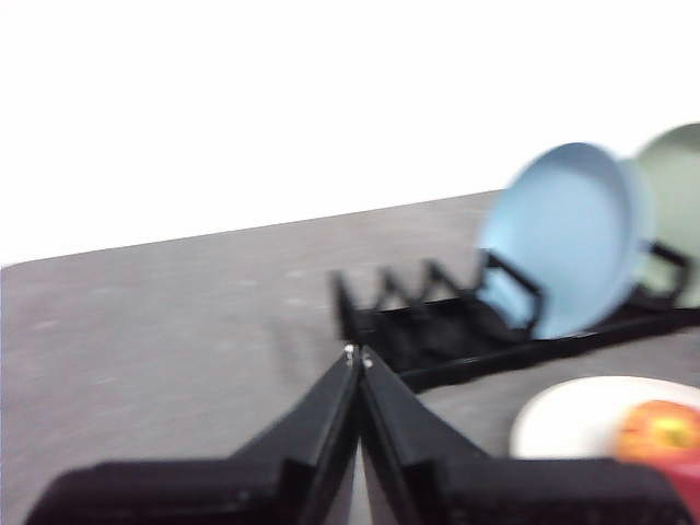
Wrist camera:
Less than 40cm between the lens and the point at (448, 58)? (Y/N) N
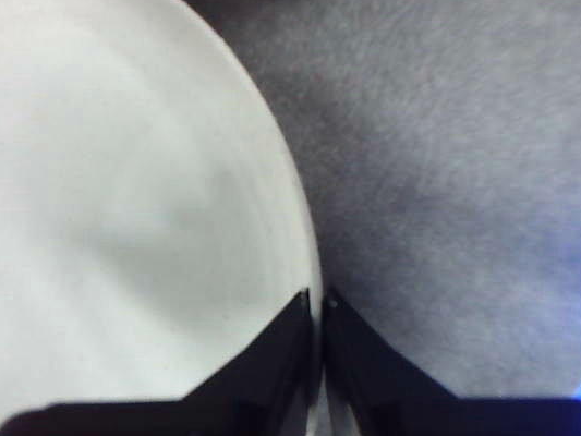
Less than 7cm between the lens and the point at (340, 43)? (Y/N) N
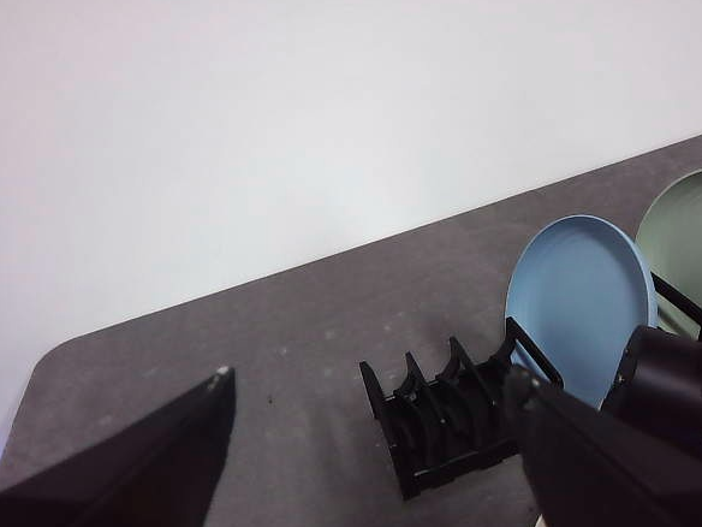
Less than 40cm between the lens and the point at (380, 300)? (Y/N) N
